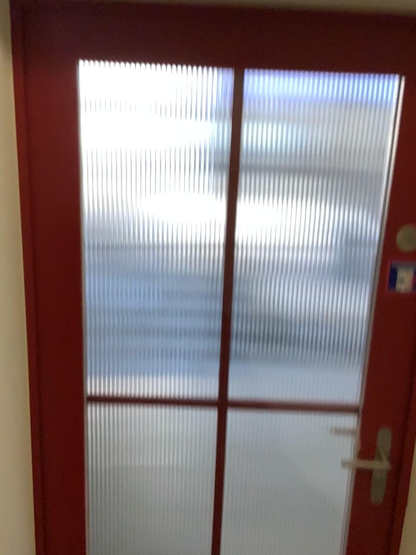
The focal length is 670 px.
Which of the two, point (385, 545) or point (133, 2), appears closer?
point (133, 2)

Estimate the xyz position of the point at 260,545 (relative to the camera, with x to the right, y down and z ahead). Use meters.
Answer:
(0.22, 1.12, 2.81)

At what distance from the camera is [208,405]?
1.89 m

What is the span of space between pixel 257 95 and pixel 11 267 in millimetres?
711

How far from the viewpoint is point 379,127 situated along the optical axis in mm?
1689

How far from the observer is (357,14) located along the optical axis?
4.91 ft

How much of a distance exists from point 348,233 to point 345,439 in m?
0.94

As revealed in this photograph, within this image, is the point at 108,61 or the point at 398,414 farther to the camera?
the point at 398,414

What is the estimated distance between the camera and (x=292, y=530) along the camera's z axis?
9.34 feet

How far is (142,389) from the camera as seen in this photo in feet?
6.06

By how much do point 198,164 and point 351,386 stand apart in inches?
62.6

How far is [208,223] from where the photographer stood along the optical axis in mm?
1719

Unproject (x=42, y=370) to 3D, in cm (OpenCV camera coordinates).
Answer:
(-43, 24, 175)

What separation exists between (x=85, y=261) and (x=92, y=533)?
177 cm

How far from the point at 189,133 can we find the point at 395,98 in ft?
1.61

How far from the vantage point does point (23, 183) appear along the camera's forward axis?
161cm

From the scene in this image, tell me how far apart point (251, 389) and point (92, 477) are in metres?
1.04

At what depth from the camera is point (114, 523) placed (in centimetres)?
303

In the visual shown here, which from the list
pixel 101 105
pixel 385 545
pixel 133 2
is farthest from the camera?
pixel 385 545

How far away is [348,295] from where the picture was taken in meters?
2.94

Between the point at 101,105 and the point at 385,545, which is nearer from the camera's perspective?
the point at 101,105

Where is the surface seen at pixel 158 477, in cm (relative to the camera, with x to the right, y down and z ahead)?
(-25, 98, 329)

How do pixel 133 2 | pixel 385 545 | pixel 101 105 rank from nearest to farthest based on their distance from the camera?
pixel 133 2 → pixel 101 105 → pixel 385 545
